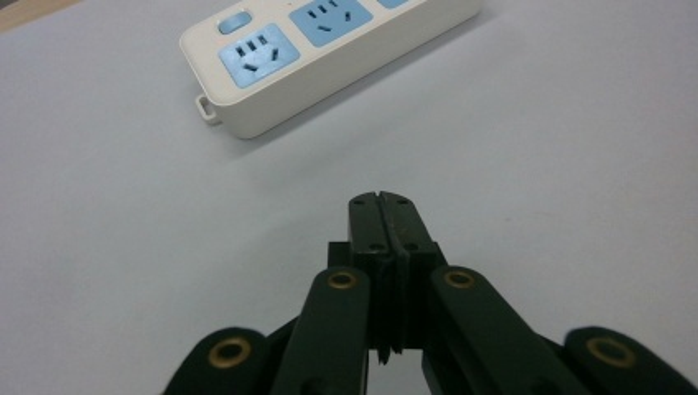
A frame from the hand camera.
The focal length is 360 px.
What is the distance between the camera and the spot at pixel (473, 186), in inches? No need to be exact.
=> 6 in
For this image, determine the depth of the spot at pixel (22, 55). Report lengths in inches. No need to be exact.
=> 10 in
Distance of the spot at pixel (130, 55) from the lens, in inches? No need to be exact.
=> 10 in
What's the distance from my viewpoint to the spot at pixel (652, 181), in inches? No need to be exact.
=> 6 in
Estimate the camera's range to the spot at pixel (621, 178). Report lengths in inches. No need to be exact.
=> 6 in
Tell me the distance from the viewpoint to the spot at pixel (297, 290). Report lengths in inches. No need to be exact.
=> 6 in
